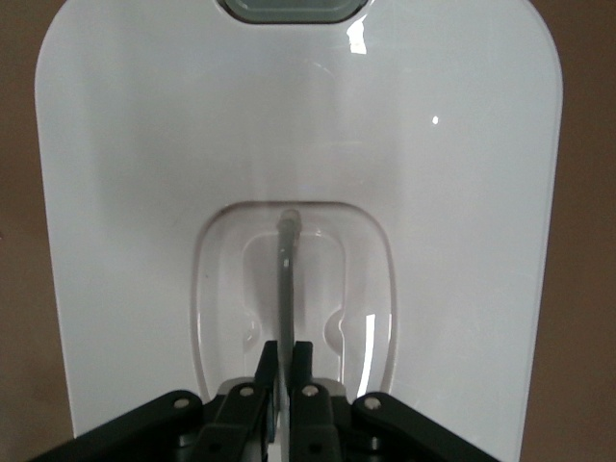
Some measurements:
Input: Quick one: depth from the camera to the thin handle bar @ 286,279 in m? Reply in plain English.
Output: That's 0.162 m.
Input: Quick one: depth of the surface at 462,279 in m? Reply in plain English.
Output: That's 0.170 m.
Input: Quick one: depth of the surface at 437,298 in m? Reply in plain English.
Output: That's 0.172 m.
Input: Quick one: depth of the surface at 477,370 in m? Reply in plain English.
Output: That's 0.178 m.
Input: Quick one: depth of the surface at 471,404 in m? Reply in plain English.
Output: That's 0.182 m.
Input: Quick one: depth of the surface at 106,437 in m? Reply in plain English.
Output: That's 0.095 m.
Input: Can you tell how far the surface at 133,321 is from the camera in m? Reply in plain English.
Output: Looks like 0.176 m.
